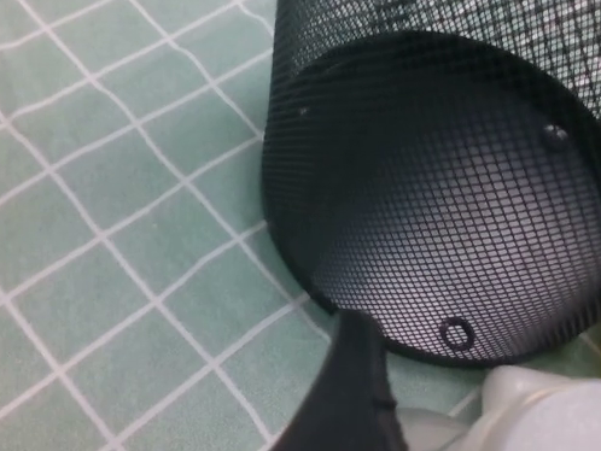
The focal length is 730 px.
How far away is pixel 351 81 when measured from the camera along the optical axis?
0.245m

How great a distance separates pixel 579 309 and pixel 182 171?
0.188 metres

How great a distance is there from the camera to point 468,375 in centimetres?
31.8

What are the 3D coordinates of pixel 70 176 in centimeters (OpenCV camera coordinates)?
(-10.8, -2.3, 34.3)

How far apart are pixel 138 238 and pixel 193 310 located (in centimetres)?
4.4

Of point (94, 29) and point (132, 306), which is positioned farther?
point (94, 29)

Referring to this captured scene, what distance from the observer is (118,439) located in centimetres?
28.8

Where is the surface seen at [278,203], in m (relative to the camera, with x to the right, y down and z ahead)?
(-0.010, -0.010, 0.320)

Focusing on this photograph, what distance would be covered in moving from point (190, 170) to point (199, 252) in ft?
0.148

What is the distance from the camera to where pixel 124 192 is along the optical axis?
0.343m

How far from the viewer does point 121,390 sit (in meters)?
0.298

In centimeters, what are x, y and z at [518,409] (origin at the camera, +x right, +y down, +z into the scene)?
(3.1, 2.6, 10.5)

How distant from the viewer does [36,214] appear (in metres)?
0.332

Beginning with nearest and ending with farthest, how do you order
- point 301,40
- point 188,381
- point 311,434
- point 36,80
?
point 311,434 → point 301,40 → point 188,381 → point 36,80

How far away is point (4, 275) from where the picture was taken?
0.317m

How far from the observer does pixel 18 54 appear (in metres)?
0.376

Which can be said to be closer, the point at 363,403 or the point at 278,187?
the point at 363,403

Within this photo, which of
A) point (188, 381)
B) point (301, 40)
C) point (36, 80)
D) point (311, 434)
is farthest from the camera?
point (36, 80)

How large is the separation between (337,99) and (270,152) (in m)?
0.065

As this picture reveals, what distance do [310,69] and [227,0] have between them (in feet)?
0.593

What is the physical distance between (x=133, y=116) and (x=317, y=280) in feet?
0.422

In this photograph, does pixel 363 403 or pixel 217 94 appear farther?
pixel 217 94

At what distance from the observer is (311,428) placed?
7.6 centimetres
